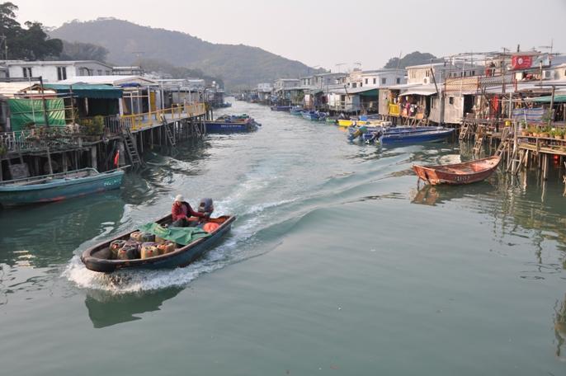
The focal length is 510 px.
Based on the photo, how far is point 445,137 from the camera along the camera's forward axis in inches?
1537

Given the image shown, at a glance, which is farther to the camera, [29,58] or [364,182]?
[29,58]

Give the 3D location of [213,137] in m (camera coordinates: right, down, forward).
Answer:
(-6.89, -5.02, 50.22)

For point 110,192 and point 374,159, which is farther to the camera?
point 374,159

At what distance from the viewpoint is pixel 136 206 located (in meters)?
20.7

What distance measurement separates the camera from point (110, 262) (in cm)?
1155

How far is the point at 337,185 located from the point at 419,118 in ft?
81.6

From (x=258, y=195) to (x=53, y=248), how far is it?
8.71 meters

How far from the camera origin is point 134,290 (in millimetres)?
12203

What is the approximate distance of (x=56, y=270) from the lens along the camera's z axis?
1377cm

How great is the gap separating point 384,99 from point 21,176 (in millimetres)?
42194

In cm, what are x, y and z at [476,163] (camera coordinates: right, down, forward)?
(953, -120, 2502)

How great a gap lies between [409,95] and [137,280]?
1593 inches

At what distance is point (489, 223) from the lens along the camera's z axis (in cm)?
1780

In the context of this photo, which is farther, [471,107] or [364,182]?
[471,107]

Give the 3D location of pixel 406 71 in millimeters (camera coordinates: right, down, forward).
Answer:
(16394, -15517, 67500)

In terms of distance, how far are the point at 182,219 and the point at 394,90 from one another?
138 feet

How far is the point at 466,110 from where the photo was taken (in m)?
39.8

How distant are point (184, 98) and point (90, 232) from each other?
40559 mm

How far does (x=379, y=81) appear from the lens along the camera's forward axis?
69.2 meters

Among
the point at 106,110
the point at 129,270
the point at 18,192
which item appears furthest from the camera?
the point at 106,110

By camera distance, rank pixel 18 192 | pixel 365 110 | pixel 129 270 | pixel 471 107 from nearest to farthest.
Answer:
pixel 129 270, pixel 18 192, pixel 471 107, pixel 365 110

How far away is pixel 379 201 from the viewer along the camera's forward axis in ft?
68.7
